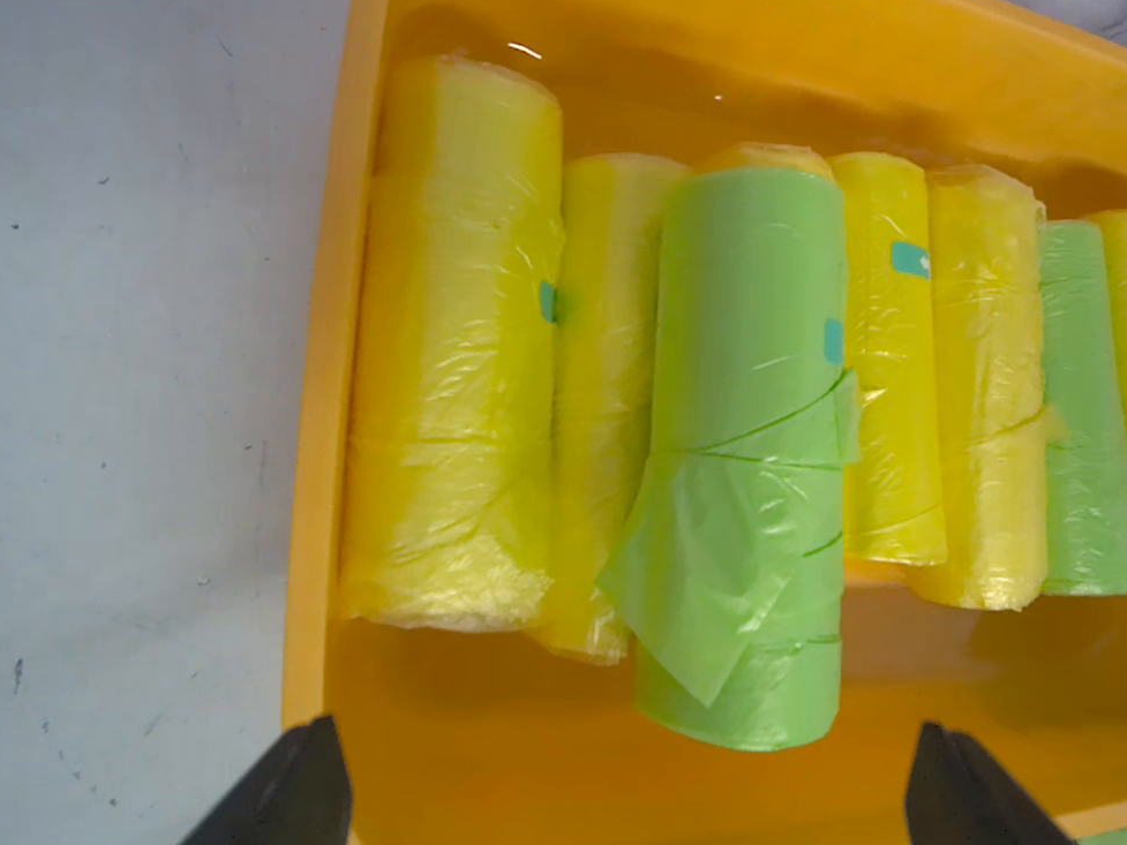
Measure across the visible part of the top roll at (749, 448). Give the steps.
Real span ≈ 4.9 cm
Edge pixels: (649, 443), (852, 455)
Span in pixels = sqrt((852 - 649)^2 + (455 - 443)^2) = 203 px
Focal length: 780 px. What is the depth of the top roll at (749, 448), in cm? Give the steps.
Distance from the camera = focal length * real span / span in pixels = 780 * 4.9 / 203 = 18.8 cm
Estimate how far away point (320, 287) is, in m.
0.167
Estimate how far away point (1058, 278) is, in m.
0.291
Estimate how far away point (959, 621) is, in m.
0.310
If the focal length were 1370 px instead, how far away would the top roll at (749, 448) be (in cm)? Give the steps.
Distance from the camera = focal length * real span / span in pixels = 1370 * 4.9 / 203 = 33.1 cm
